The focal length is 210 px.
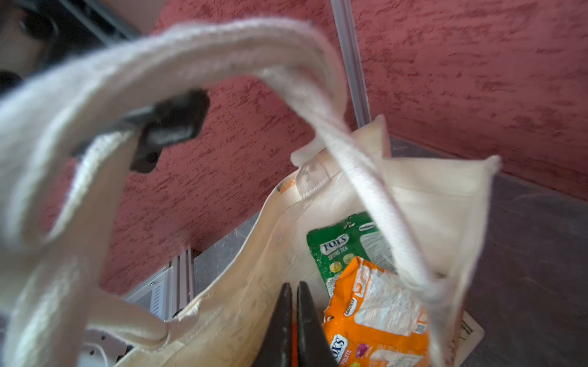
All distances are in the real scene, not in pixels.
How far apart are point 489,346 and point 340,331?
236 mm

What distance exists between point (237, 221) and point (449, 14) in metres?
0.714

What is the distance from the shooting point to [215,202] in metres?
0.644

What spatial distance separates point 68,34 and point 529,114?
22.64 inches

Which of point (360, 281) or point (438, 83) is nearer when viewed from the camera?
point (360, 281)

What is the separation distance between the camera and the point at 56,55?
76mm

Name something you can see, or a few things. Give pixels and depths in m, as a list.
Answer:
- orange packet (375, 317): 0.207 m
- green packet (337, 254): 0.258 m

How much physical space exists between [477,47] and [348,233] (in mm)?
398

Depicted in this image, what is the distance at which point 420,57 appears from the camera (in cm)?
46.7

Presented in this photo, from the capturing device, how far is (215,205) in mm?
648

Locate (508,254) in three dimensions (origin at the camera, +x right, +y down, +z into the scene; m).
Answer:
(0.356, 0.117, 0.337)

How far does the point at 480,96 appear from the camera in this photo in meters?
0.406

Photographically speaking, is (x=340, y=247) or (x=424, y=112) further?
(x=424, y=112)

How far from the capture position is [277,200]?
219 millimetres

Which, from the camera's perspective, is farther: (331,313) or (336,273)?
(336,273)

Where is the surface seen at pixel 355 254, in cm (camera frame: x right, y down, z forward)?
(8.4, 9.2, 26.6)

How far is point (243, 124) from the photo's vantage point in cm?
58.5

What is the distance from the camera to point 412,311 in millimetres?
208
